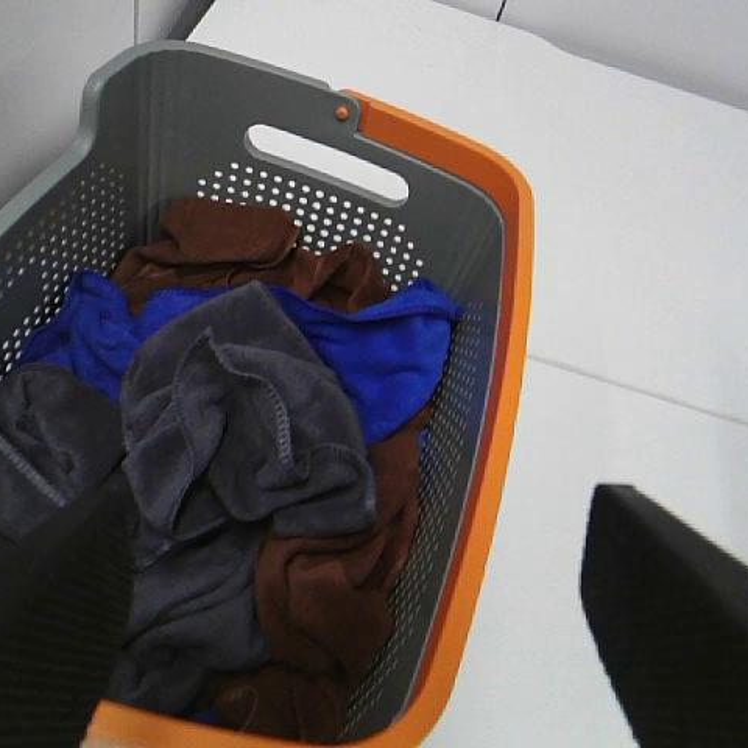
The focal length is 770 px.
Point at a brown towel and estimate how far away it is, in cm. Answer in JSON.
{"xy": [214, 242], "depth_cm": 52.7}
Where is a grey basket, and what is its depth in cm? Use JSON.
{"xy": [169, 109], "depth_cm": 49.8}
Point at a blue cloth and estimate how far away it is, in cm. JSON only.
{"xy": [387, 349], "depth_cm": 49.7}
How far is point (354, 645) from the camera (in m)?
0.350
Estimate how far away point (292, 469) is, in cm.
37.8
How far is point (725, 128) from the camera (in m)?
1.016
